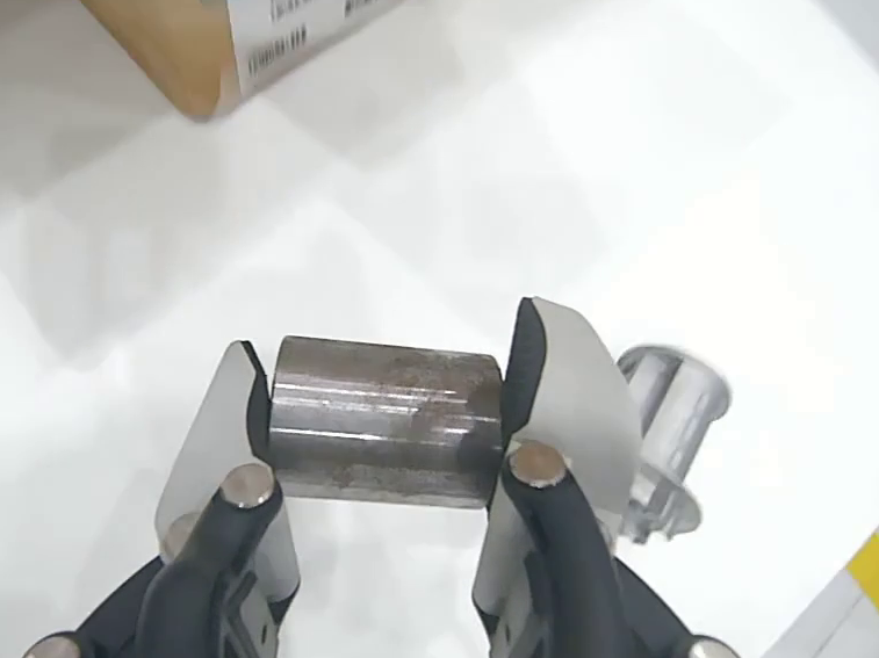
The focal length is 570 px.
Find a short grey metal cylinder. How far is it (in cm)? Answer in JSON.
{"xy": [365, 423], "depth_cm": 11.5}
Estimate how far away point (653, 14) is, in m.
0.307
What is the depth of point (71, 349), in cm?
21.8
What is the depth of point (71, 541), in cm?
20.2
